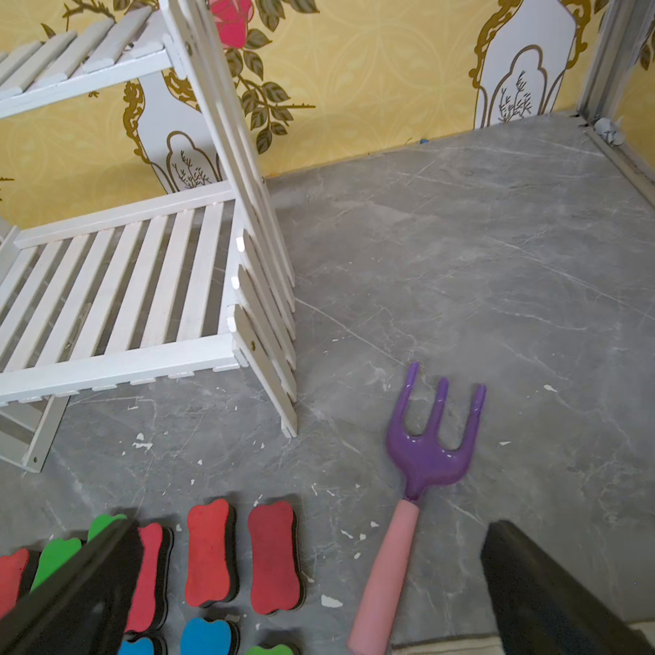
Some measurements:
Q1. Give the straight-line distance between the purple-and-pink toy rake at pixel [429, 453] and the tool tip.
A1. 24.7 cm in a straight line.

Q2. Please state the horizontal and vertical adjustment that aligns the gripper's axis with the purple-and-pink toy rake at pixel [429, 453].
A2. Move the gripper 10.5 cm right and 13.9 cm down.

